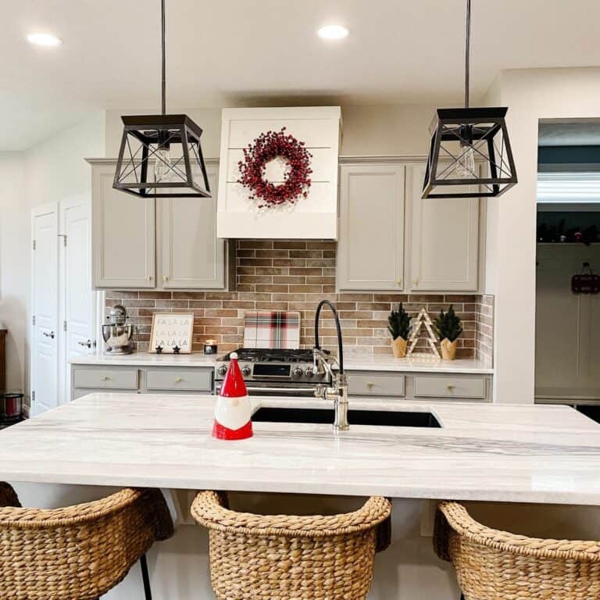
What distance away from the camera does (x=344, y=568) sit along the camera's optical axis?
4.76 ft

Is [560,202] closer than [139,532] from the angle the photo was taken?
No

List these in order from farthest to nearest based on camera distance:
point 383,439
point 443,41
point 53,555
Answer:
point 443,41, point 383,439, point 53,555

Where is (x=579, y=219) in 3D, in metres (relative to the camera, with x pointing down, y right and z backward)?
(-0.97, 3.39, -6.97)

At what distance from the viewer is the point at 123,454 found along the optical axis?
5.85ft

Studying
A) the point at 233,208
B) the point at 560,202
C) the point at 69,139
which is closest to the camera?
the point at 233,208

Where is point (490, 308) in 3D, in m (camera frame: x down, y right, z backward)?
(0.05, 1.26, -3.82)

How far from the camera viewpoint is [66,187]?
521 cm

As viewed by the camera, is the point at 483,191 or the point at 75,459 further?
the point at 483,191

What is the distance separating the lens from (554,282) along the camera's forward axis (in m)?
7.11

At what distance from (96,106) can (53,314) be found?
206cm

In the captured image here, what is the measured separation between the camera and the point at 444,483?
1.56m

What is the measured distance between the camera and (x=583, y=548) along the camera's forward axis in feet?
4.37

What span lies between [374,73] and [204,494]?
9.75 ft

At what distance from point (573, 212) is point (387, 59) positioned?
4.51 metres

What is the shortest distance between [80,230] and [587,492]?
4.52 metres

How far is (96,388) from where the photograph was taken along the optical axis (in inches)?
157

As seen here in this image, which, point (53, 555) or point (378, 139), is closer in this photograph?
point (53, 555)

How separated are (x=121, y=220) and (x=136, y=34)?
4.70ft

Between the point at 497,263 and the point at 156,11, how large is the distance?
246 cm

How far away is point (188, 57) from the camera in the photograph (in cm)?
343

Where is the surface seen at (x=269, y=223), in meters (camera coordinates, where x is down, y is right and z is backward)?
(-0.52, -0.21, -3.90)

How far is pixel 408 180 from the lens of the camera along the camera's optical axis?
3996mm
